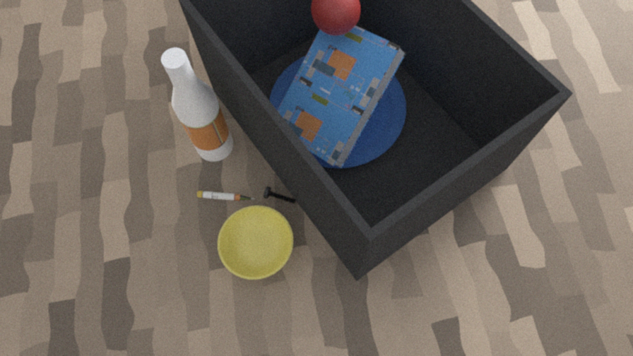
What's the camera's distance to the bottle seen at [197, 108]? Tell me briefly.
I'd estimate 63.4cm.
What depth would a depth sensor at the camera report for point [327, 97]? Tell me briefly.
Maybe 70.5cm.
depth of point [179, 33] relative to the book seen at [339, 90], how much more
Tell me briefly.
Point [179, 33] sits 17.5cm further back.
Say which is more distant from the camera: point [10, 201] or point [470, 10]. Tell me briefly.
Point [10, 201] is the more distant one.
distance from camera to the bowl seen at [255, 242]? Tell me briefly.
That's 71.5cm.
Depth reading at the bolt seen at [277, 196]? Tell me briefly.
It's 73.4cm away.
distance from camera to point [230, 45]? Tell me briefly.
The camera is 73.9cm from point [230, 45].
